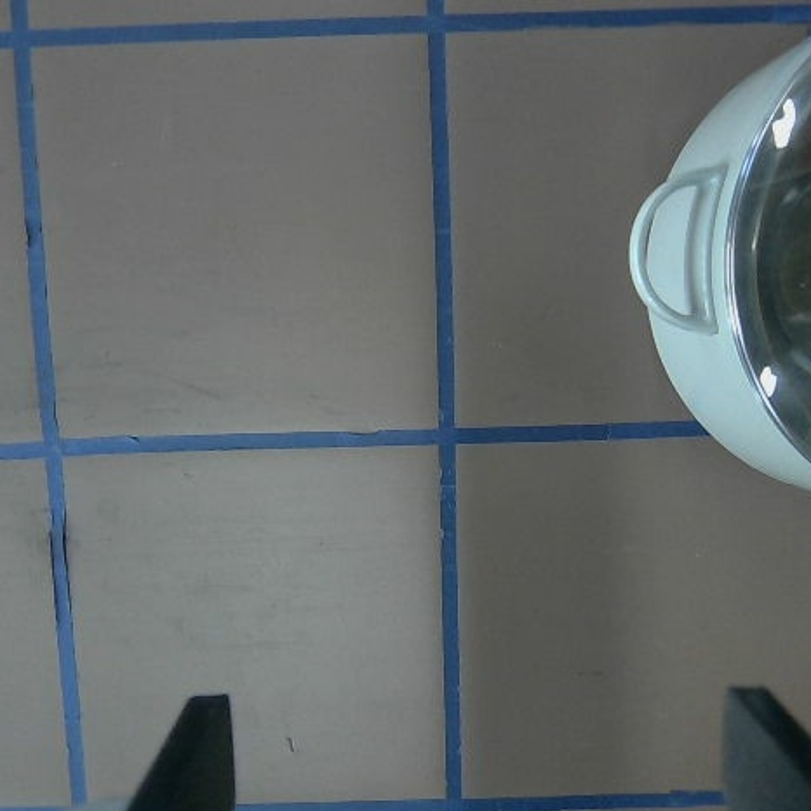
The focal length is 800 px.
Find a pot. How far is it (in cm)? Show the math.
Position in the image: (754, 261)
Endpoints: (795, 49), (795, 484)
Size in the image = 484 − 49 = 435 px
Actual size ≈ 20.0 cm
Distance = focal length × actual size / size in the image = 800 × 20.0 / 435 = 36.8 cm
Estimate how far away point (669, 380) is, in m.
0.48
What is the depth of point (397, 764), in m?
0.51
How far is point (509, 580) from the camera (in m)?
0.50
